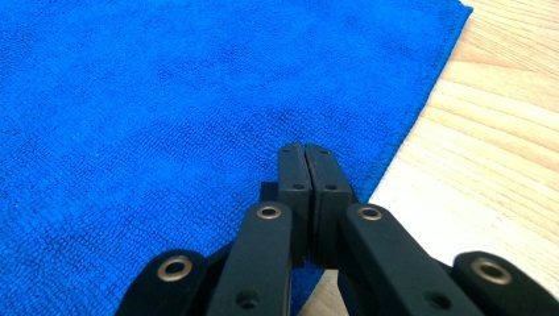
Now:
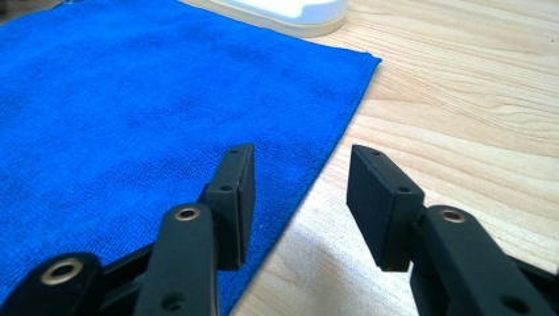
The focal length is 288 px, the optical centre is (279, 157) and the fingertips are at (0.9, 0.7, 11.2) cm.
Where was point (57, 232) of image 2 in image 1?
[80, 204]
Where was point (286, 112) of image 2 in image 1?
[353, 71]
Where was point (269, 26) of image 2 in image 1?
out of view
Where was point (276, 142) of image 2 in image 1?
[344, 109]
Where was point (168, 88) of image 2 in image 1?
[205, 33]
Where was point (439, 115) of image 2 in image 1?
[547, 86]
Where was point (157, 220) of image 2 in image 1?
[202, 201]
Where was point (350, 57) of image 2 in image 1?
[430, 5]
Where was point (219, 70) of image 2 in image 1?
[266, 13]
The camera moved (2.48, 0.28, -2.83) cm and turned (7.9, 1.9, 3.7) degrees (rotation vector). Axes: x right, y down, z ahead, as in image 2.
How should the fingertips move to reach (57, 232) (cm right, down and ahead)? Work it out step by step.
Same point in image 1: (80, 204)
Lens distortion: small
Corrected for the turn = (80, 204) rotated by (-7.9, -1.9, -3.7) degrees = (63, 262)
Shift in y = 262 - 232 = 30 px
Pixels from centre = 262 - 157 = 105 px
Depth = (focal length * move down - pixels from centre * move ahead) / shift = (288 * 0.28 - 105 * (-2.83)) / 30 = (80.64 - (-297.15)) / 30 = 377.79 / 30 = 12.6 cm
Right of the camera = (x - centre x) * depth / focal length = (57 - 279) * 12.6 / 288 = -9.7 cm
Down from the camera = (y - centre y) * depth / focal length = (232 - 157) * 12.6 / 288 = 3.3 cm
From the fingertips = (right, down, depth) - fingertips = (-9.7, 3.3, 12.6) - (0.9, 0.7, 11.2) = (-10.6, 2.6, 1.4) cm
Between the fingers? no
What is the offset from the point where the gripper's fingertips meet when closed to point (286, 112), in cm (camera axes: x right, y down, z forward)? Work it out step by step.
Same point in image 1: (353, 71)
Lens distortion: small
Corrected for the turn = (353, 71) rotated by (-7.9, -1.9, -3.7) degrees = (337, 109)
Shift in x = 337 - 286 = 51 px
Pixels from centre = 337 - 279 = 58 px
Depth = (focal length * move right - pixels from centre * move ahead) / shift = (288 * 2.48 - 58 * (-2.83)) / 51 = (714.24 - (-164.14)) / 51 = 878.38 / 51 = 17.2 cm
Right of the camera = (x - centre x) * depth / focal length = (286 - 279) * 17.2 / 288 = 0.4 cm
Down from the camera = (y - centre y) * depth / focal length = (112 - 157) * 17.2 / 288 = -2.7 cm
From the fingertips = (right, down, depth) - fingertips = (0.4, -2.7, 17.2) - (0.9, 0.7, 11.2) = (-0.5, -3.4, 6.0) cm
Between the fingers? no
